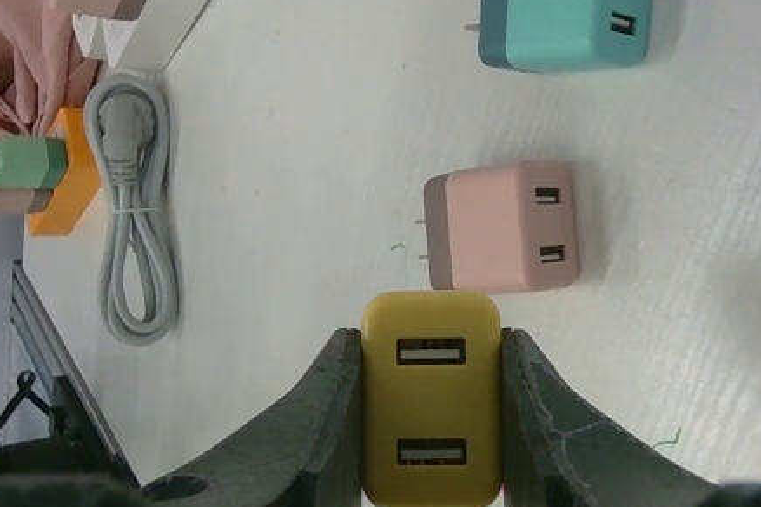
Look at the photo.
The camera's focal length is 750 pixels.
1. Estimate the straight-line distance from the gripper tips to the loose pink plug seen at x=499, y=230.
0.085 meters
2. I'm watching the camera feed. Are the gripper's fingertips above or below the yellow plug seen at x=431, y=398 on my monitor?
above
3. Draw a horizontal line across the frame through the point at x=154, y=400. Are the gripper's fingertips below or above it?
above
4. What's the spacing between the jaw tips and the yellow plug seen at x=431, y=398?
0.018 meters
